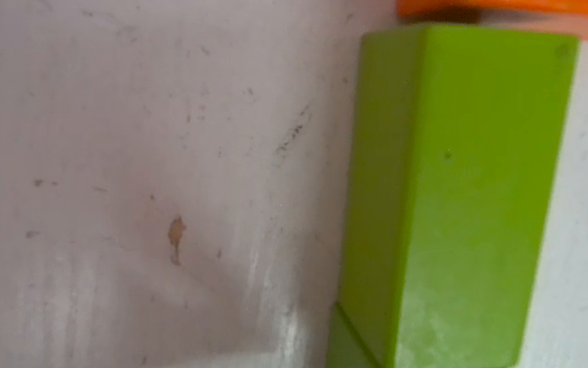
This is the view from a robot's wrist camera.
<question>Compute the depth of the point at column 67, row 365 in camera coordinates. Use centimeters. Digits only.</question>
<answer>10.3</answer>
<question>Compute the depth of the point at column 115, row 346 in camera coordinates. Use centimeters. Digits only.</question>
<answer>10.5</answer>
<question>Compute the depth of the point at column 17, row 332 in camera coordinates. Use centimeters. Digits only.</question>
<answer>9.9</answer>
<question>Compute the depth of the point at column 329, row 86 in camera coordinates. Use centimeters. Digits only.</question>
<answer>10.2</answer>
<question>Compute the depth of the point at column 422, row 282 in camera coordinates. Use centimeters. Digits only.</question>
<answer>8.4</answer>
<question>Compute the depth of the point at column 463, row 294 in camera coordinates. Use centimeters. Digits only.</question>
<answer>8.7</answer>
